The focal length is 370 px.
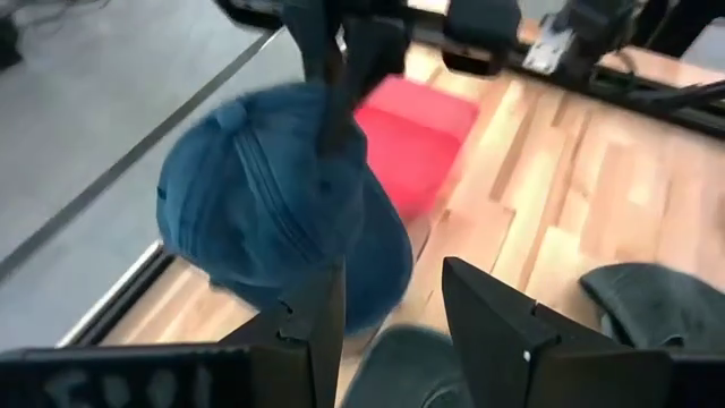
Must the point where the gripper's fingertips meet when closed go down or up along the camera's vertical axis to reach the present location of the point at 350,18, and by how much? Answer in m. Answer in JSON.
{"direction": "up", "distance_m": 0.126}

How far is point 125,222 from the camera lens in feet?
4.79

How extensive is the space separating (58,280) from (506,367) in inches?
68.38

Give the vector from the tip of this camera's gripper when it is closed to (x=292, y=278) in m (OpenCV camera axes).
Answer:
(-0.056, 0.025, 0.121)

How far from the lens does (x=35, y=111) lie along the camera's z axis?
1785mm

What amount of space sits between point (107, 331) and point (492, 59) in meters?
0.48

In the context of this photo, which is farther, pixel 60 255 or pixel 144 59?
pixel 144 59

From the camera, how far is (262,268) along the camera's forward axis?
0.22 meters

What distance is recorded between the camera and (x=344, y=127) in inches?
8.78

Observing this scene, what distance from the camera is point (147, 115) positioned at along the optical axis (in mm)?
1770

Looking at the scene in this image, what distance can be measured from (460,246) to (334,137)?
305 mm

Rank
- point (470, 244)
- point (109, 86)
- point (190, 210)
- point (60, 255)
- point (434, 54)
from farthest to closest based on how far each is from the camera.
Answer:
point (109, 86)
point (60, 255)
point (434, 54)
point (470, 244)
point (190, 210)

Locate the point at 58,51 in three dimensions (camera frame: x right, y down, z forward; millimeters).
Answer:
(-1710, -869, 2019)

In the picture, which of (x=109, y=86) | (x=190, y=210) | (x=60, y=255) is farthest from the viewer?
(x=109, y=86)

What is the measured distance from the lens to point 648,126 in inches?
22.79

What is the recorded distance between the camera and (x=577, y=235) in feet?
1.58

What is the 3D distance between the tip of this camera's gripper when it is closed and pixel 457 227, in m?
0.40

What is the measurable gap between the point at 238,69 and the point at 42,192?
1040 mm

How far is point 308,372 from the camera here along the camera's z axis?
60 millimetres

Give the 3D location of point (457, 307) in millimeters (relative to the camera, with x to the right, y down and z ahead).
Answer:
(23, 25, 93)

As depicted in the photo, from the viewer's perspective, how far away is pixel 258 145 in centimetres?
20.5

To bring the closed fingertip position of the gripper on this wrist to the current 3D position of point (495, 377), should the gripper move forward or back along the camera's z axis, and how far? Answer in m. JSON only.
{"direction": "back", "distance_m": 0.036}

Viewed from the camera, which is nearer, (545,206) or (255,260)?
(255,260)

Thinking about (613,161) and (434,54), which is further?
(434,54)

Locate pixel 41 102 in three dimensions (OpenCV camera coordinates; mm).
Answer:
(-1624, -527, 1817)

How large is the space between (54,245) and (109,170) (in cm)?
36.9

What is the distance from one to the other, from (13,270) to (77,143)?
0.62 metres
